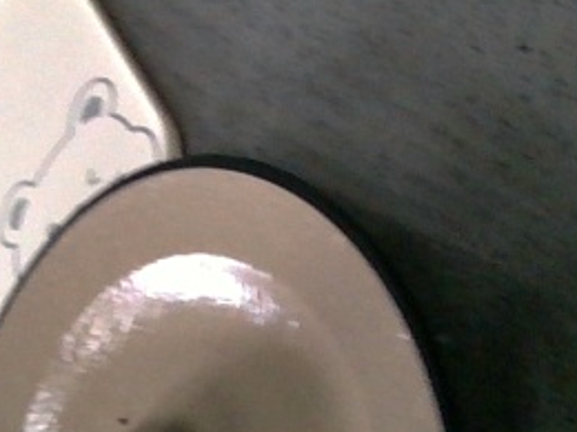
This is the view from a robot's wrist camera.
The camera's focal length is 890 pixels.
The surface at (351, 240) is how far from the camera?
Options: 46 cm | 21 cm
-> 21 cm
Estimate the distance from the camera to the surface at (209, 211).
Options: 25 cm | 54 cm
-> 25 cm
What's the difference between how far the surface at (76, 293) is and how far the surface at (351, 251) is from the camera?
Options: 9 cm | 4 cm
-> 9 cm
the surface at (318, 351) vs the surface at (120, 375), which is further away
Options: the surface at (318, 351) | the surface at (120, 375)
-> the surface at (120, 375)
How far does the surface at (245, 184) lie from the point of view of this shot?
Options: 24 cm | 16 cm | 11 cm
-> 24 cm
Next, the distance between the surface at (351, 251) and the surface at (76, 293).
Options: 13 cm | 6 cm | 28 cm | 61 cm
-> 13 cm
